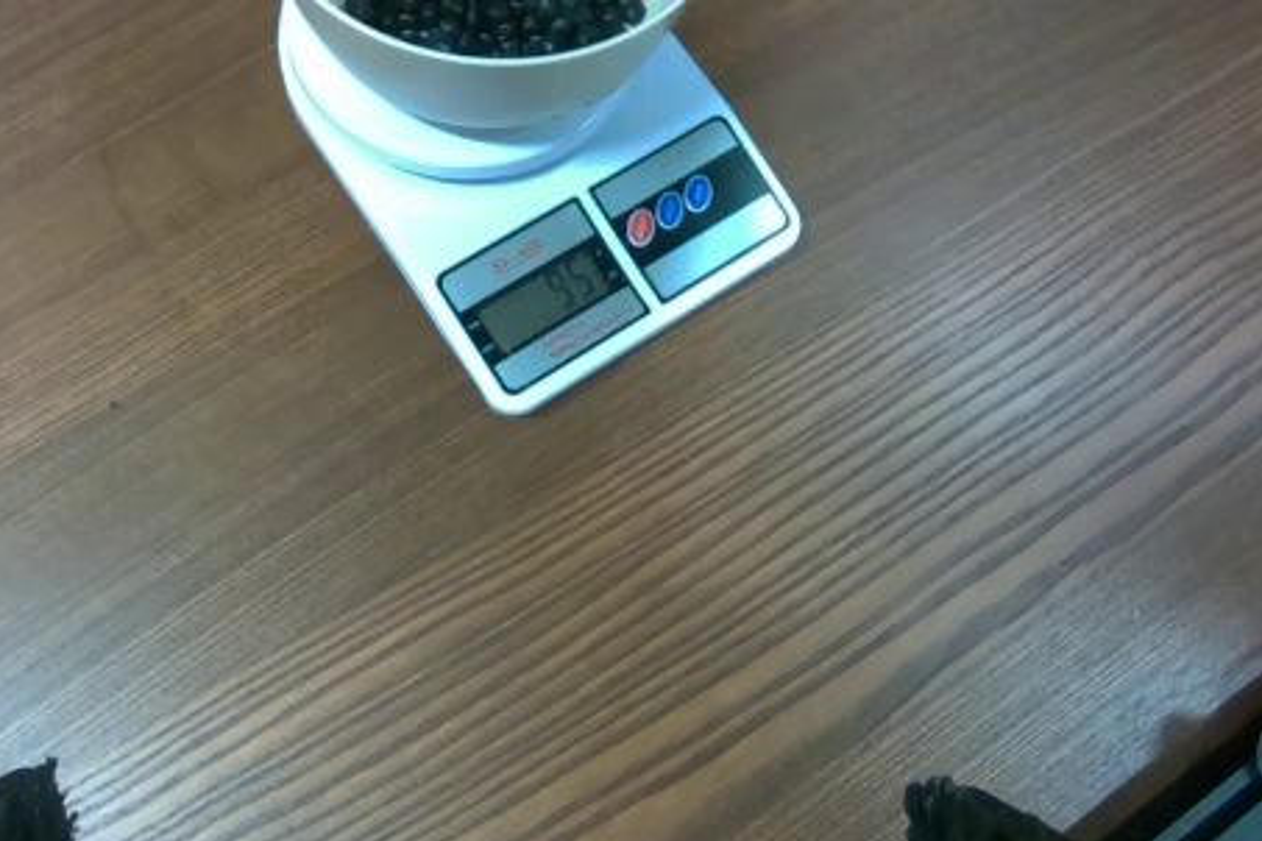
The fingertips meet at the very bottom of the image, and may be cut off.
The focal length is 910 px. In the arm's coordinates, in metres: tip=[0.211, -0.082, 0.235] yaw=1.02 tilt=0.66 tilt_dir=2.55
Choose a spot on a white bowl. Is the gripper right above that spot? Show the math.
White bowl: pixel (472, 93)
Spot straight below the gripper: (482, 728)
Error right in the image ≈ -0.008 m
Error up in the image ≈ 0.205 m
Image right, in the arm's axes = (cos(yaw), sin(yaw)) = (cos(1.02), sin(1.02)) = (0.523, 0.852)
Image up, in the arm's axes = (-sin(yaw), cos(yaw)) = (-0.852, 0.523)
Move = error right · image right + error up · image up = -0.008 · (0.523, 0.852) + 0.205 · (-0.852, 0.523) = (-0.179, 0.100) m
New position = tip + move = (0.211, -0.082) + (-0.179, 0.100) = (0.032, 0.018) m
Distance to move = √((-0.179)² + 0.100²) = 0.205 m
Lined up (within 0.02 m)? 0.205 ≥ 0.02, so no
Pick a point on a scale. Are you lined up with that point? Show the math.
Scale: pixel (572, 226)
Spot straight below the gripper: (482, 728)
Error right in the image ≈ 0.031 m
Error up in the image ≈ 0.193 m
Image right, in the arm's axes = (cos(yaw), sin(yaw)) = (cos(1.02), sin(1.02)) = (0.523, 0.852)
Image up, in the arm's axes = (-sin(yaw), cos(yaw)) = (-0.852, 0.523)
Move = error right · image right + error up · image up = 0.031 · (0.523, 0.852) + 0.193 · (-0.852, 0.523) = (-0.148, 0.127) m
New position = tip + move = (0.211, -0.082) + (-0.148, 0.127) = (0.063, 0.045) m
Distance to move = √((-0.148)² + 0.127²) = 0.195 m
Lined up (within 0.02 m)? 0.195 ≥ 0.02, so no
